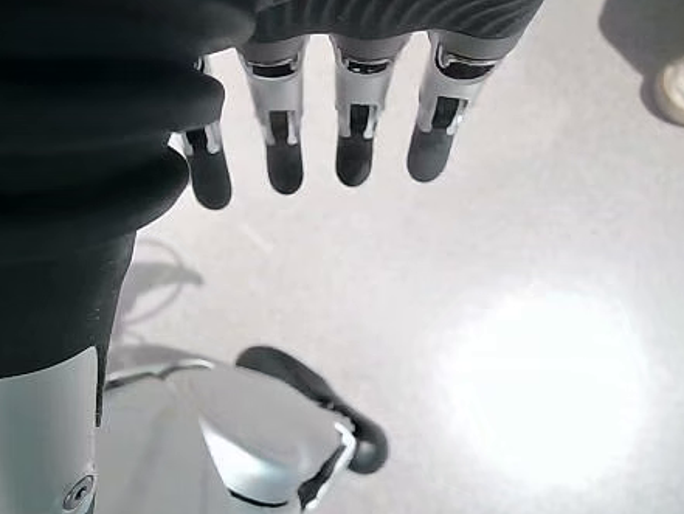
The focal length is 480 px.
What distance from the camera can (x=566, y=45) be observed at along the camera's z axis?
57.2cm

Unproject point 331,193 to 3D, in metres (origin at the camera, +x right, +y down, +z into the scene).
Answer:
(-0.013, -0.076, 0.570)

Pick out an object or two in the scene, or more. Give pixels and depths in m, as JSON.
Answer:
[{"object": "floor", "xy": [571, 277], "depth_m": 0.543}]

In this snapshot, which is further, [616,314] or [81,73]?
[616,314]

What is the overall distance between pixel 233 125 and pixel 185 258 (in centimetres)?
17.6

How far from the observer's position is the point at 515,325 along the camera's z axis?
21.33 inches

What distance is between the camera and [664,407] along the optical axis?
1.734 ft

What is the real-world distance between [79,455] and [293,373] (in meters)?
0.490

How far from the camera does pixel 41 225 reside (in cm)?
4.6

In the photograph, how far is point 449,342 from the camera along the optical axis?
1.785 feet

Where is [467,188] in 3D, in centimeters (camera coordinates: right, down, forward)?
(14.5, -7.8, 56.1)

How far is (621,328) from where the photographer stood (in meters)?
0.535

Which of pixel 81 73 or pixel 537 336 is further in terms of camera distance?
pixel 537 336

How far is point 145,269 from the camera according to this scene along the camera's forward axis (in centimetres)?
57.8

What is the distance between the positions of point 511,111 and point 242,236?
34.8 cm

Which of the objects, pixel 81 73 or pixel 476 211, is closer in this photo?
pixel 81 73

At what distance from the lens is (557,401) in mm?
534

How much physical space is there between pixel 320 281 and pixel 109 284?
502 mm
